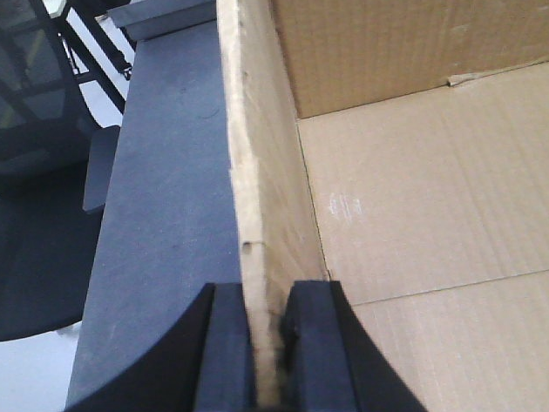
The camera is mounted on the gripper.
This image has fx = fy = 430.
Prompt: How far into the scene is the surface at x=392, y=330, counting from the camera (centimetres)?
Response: About 26.7 cm

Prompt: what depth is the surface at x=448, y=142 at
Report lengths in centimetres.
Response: About 31.7 cm

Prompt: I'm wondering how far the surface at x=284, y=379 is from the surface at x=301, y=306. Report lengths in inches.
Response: About 0.6 in

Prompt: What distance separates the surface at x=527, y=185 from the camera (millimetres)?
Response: About 299 mm

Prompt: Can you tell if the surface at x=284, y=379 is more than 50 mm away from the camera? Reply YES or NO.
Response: YES

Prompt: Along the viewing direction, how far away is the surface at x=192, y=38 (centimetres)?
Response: About 79.2 cm

